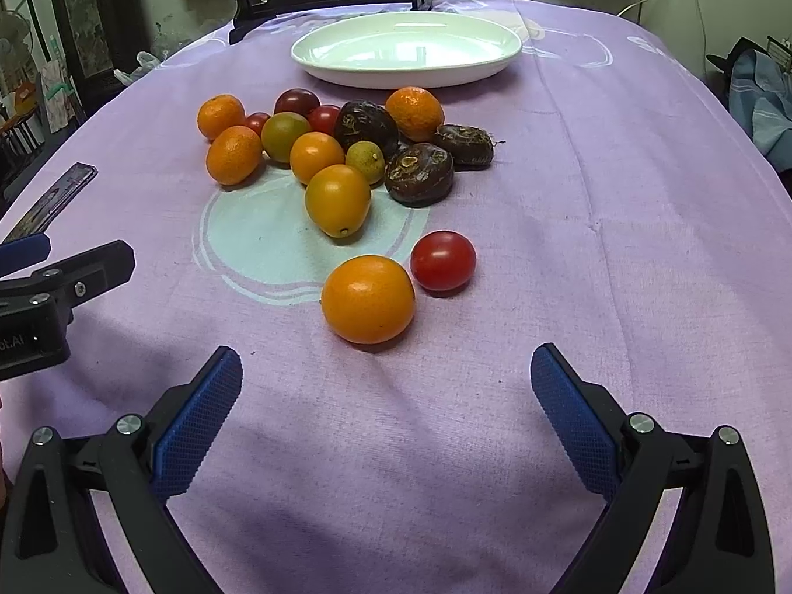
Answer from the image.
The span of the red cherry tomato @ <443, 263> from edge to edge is 3.0 cm.
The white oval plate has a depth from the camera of 39.2 cm.
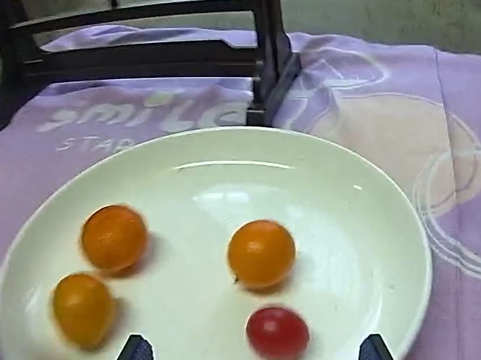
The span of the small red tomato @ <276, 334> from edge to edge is 3.1 cm.
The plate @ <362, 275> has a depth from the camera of 25.9 cm.
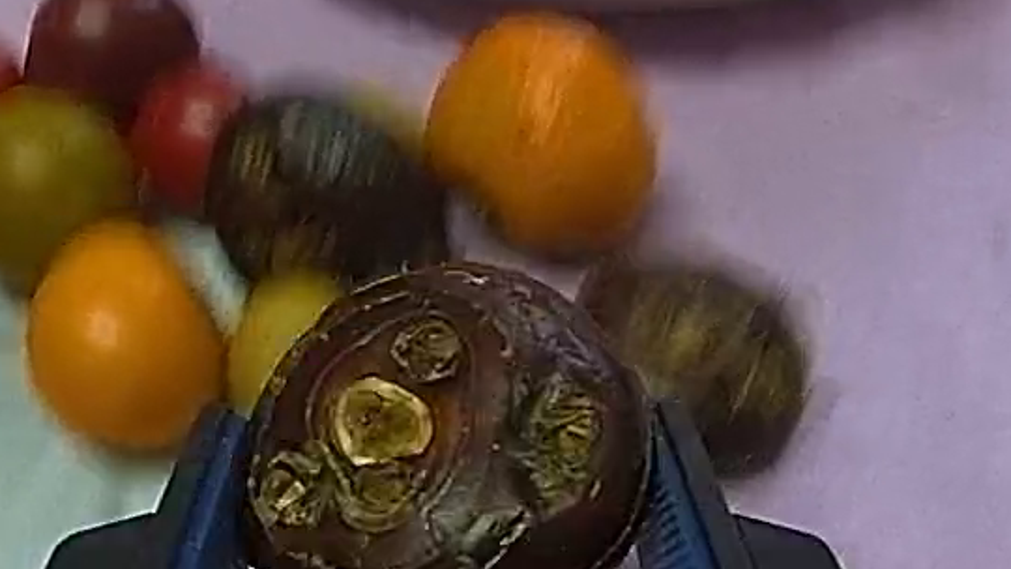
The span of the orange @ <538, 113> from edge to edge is 4.4 cm.
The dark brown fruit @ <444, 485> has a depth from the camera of 10.4 cm.
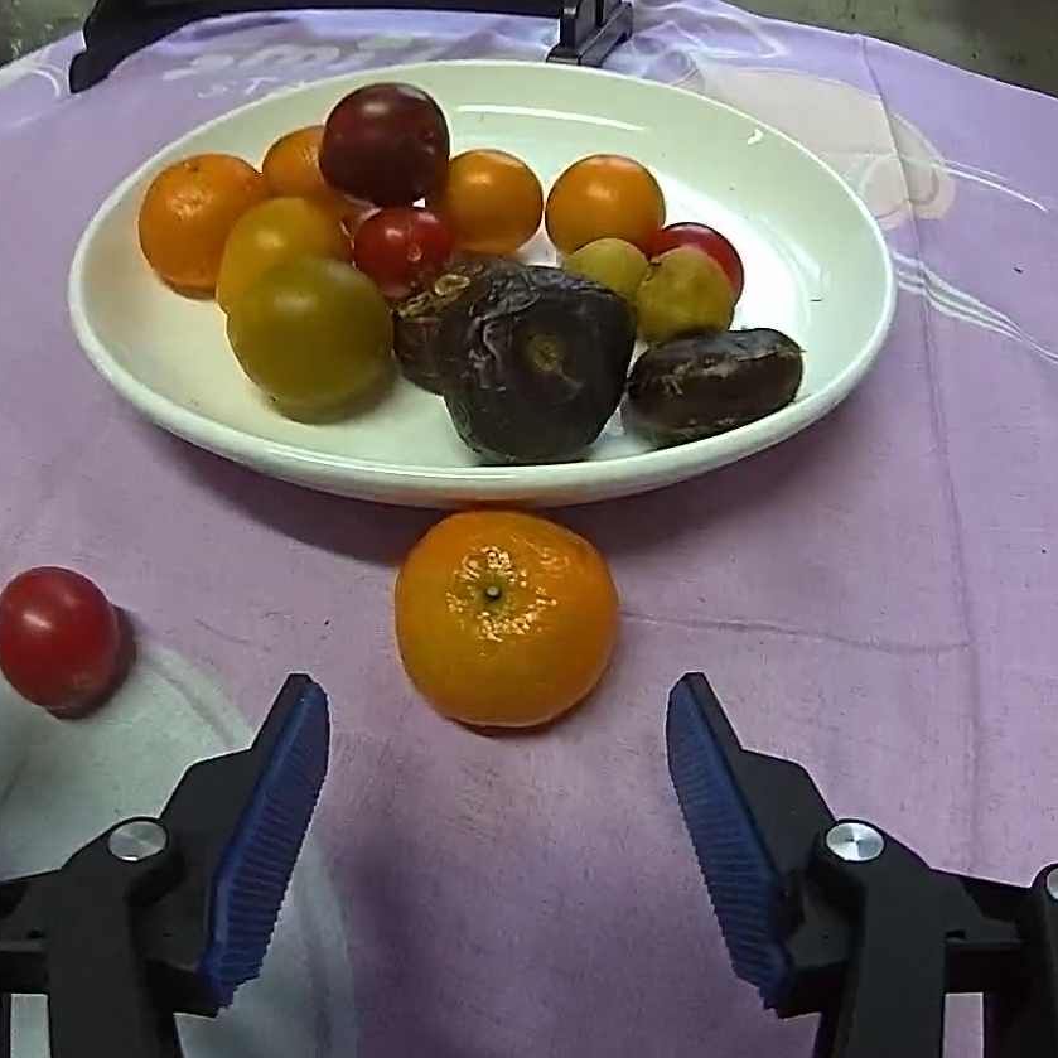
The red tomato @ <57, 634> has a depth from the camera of 13.6 cm.
